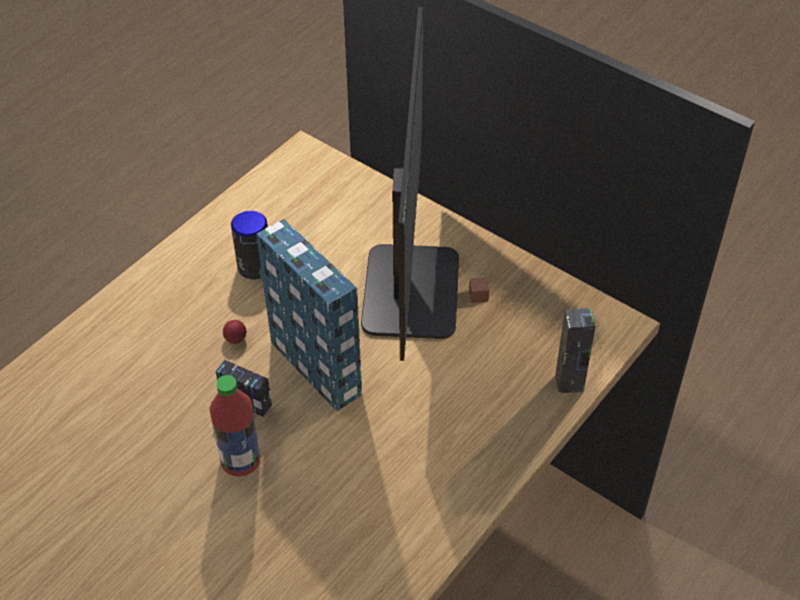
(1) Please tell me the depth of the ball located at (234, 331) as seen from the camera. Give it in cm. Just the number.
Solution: 213
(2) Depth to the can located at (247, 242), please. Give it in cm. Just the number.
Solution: 218
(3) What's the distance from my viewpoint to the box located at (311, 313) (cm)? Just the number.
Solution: 193
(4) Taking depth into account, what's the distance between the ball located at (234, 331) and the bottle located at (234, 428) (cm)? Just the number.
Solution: 29
